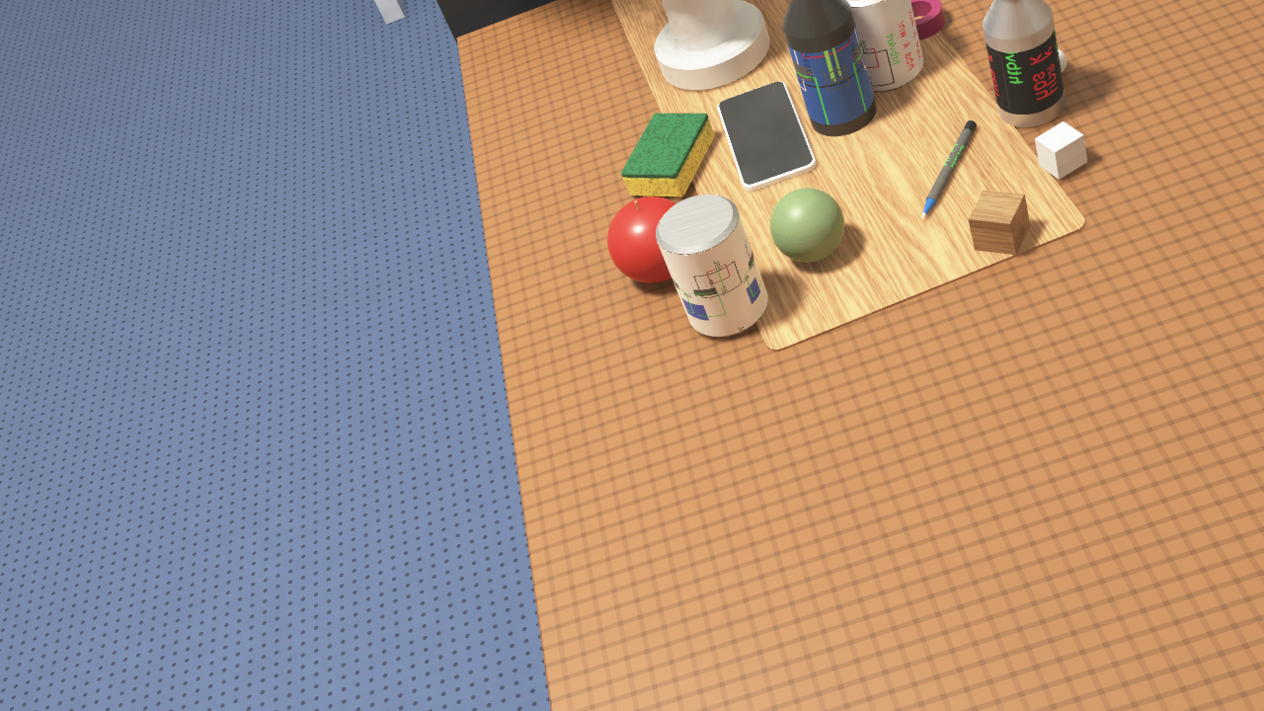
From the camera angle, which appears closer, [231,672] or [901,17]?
[901,17]

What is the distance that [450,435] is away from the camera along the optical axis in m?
2.680

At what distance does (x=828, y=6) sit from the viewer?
1424mm

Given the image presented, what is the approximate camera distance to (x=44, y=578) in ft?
9.035

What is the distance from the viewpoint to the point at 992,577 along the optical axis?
1112 mm

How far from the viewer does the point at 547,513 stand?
128.9 cm

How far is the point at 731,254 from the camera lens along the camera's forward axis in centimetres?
130.4

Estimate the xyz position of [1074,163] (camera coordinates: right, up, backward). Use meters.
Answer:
(0.393, 0.171, -1.368)

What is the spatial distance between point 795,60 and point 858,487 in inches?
18.32

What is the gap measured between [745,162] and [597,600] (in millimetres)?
509

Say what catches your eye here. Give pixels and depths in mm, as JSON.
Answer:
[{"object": "block", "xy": [1061, 150], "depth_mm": 1351}, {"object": "pen", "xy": [949, 166], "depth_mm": 1414}]

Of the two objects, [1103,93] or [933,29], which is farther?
[933,29]

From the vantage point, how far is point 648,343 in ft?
4.577

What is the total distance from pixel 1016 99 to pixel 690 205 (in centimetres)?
33.1

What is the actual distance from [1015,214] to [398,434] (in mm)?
1621

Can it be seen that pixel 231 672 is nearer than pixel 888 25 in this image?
No

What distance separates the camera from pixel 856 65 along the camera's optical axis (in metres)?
1.465

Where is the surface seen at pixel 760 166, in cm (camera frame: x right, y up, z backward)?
(12.6, 18.5, -150.3)
